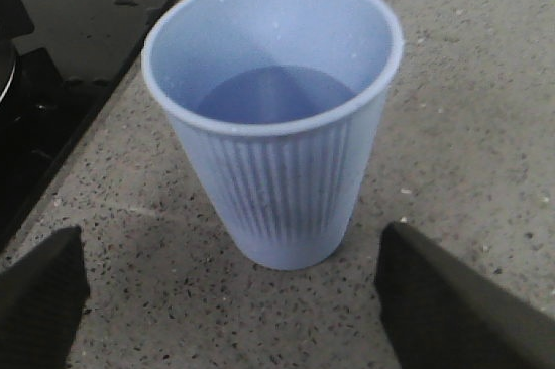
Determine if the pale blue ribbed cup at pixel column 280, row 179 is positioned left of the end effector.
nope
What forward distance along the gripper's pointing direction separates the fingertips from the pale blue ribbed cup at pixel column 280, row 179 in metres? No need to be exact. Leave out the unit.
0.04
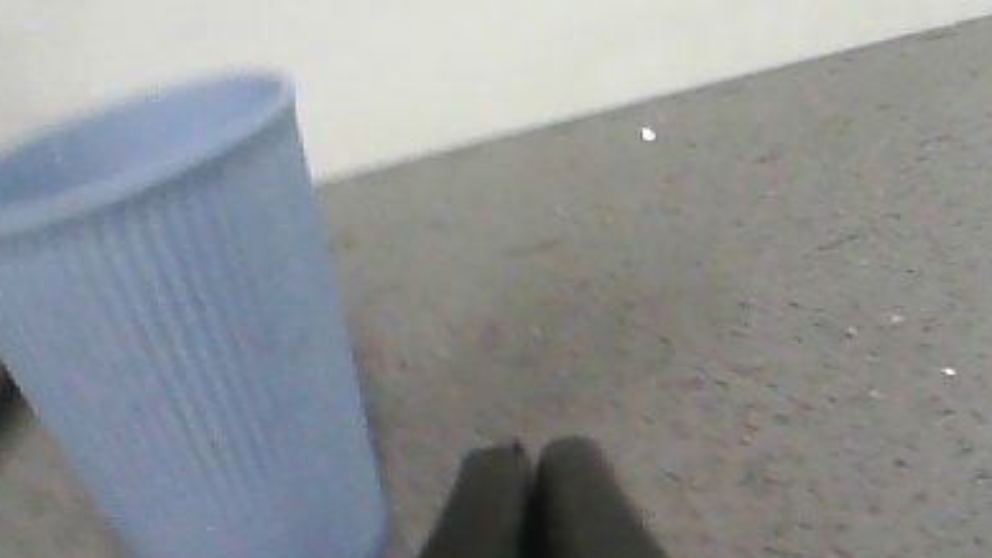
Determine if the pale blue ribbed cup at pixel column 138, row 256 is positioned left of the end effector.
yep
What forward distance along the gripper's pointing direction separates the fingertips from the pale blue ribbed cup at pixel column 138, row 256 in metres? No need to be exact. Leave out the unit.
0.12
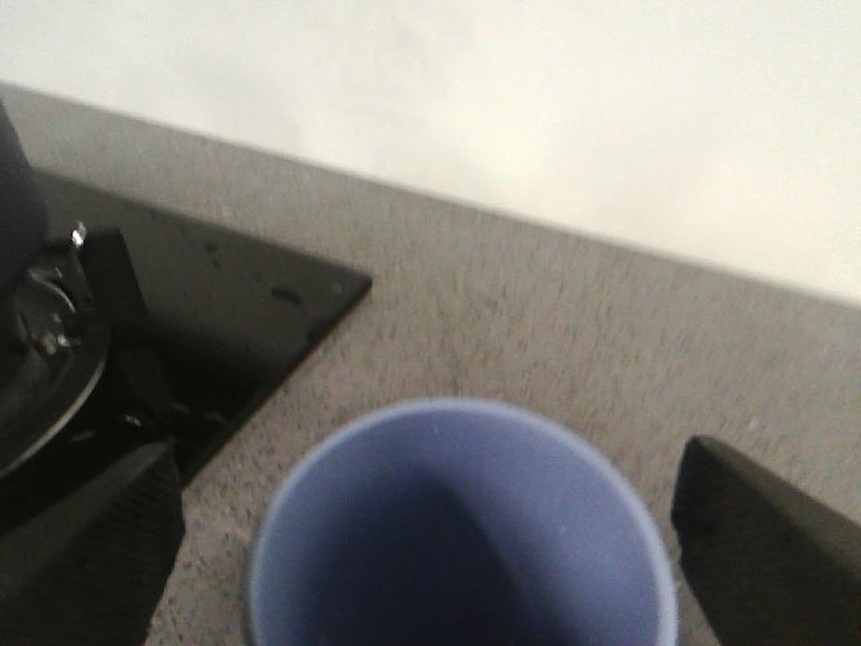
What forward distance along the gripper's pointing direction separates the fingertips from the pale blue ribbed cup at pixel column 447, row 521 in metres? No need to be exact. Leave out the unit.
0.05
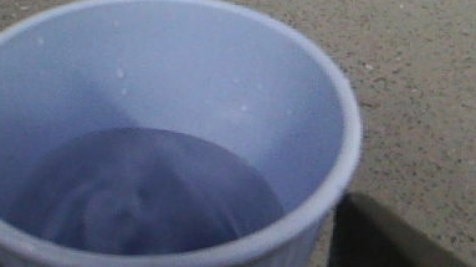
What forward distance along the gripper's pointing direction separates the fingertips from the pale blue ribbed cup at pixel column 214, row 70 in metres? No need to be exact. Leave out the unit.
0.02
